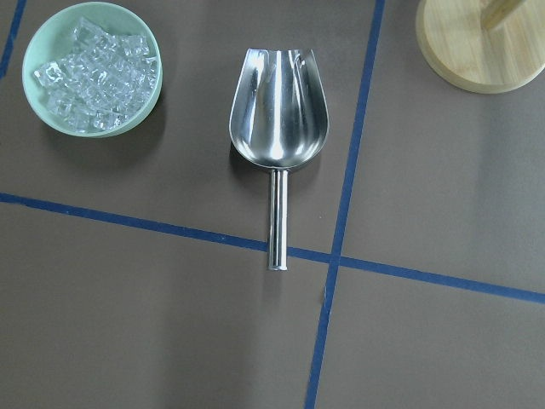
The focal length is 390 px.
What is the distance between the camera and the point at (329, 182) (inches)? The depth is 16.4 in.
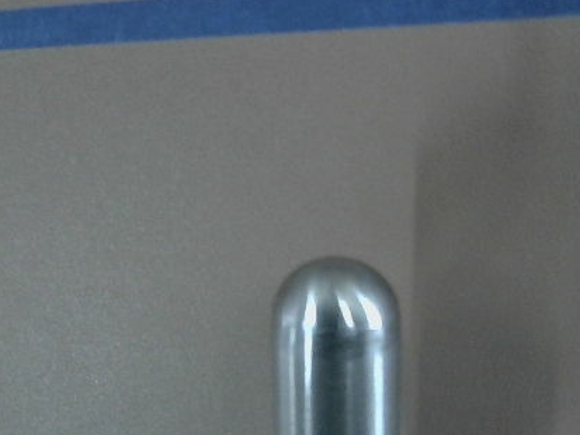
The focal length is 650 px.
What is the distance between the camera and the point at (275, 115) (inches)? The depth is 6.1 in.
